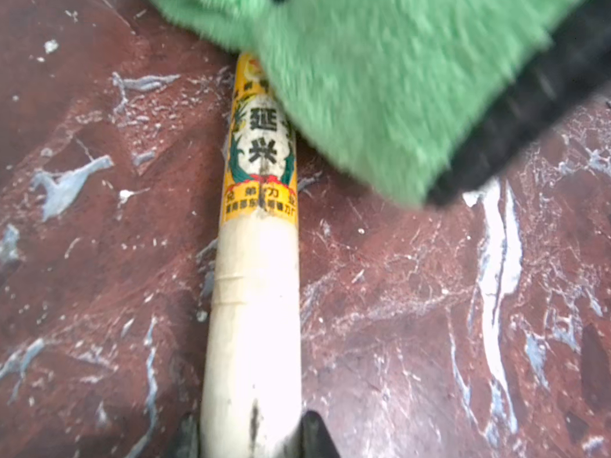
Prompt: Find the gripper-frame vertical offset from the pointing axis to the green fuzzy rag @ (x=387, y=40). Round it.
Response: 8 cm up

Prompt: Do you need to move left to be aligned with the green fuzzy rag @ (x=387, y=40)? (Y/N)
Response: N

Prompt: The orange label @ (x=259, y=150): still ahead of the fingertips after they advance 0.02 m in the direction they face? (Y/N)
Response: Y

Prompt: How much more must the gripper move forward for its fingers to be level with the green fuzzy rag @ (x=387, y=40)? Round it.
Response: Approx. 3 cm

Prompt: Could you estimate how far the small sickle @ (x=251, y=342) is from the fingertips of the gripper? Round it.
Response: Approx. 2 cm

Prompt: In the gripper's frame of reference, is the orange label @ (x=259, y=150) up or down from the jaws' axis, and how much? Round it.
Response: 5 cm up

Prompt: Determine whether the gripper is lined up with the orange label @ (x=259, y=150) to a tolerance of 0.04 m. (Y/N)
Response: N

